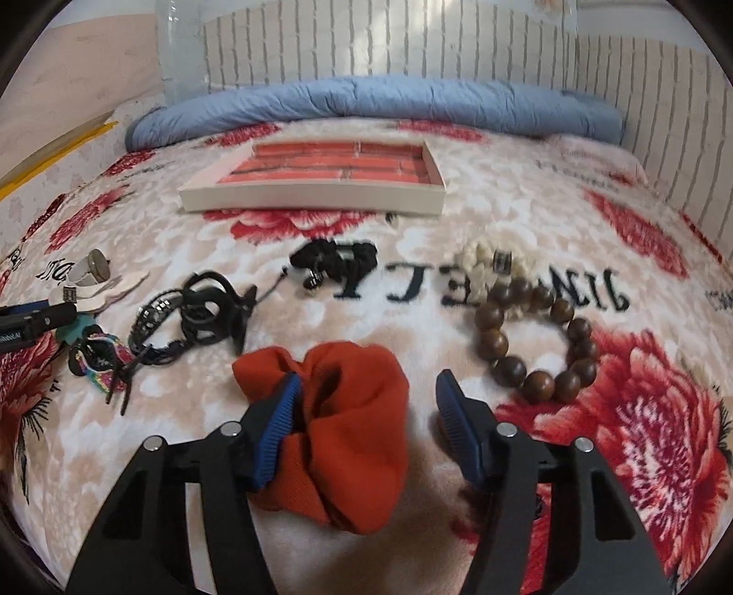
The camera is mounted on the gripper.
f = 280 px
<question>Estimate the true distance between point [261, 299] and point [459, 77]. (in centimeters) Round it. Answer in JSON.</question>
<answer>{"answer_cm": 134}</answer>
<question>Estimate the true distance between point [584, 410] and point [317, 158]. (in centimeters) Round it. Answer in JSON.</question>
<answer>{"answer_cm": 48}</answer>
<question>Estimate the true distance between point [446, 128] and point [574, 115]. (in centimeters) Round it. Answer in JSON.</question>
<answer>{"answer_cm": 48}</answer>
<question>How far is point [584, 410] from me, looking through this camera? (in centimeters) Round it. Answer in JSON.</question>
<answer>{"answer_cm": 12}</answer>
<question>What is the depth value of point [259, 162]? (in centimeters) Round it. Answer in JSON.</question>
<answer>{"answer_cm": 43}</answer>
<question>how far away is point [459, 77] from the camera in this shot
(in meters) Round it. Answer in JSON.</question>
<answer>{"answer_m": 0.93}</answer>
